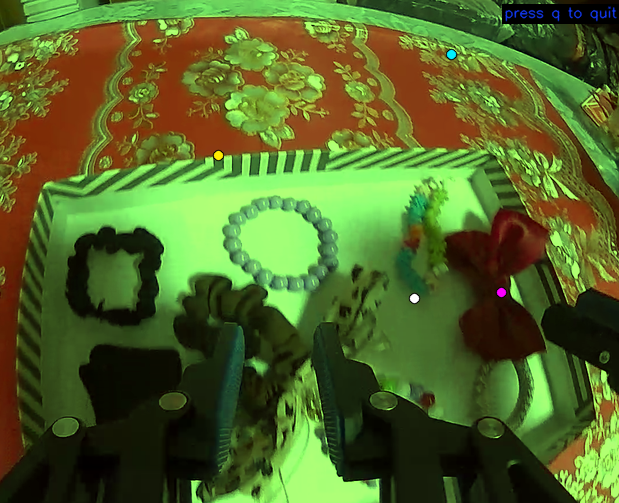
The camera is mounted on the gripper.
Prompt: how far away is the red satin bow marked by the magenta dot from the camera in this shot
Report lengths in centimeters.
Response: 21.4

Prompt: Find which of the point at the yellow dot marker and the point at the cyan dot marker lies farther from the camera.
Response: point at the cyan dot marker

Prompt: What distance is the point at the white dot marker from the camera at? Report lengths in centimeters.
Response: 22.2

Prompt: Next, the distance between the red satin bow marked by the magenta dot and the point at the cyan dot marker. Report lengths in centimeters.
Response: 35.2

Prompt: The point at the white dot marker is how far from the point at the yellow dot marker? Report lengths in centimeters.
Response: 17.0

